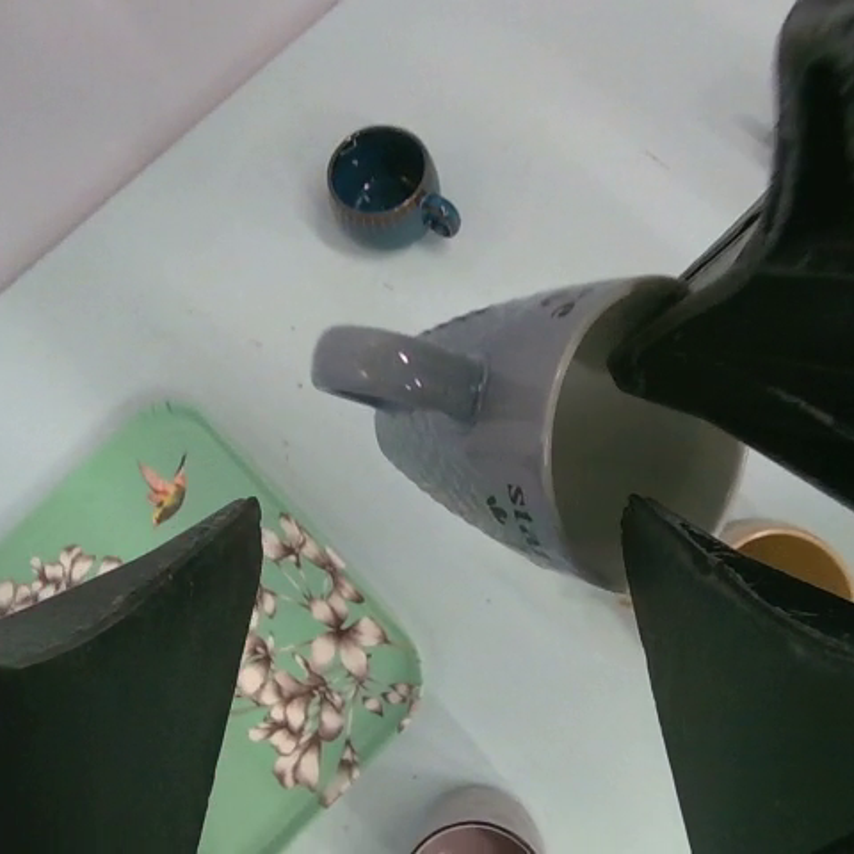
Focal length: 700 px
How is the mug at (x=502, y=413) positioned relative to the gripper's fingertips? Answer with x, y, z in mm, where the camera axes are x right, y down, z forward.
(12, -22, -7)
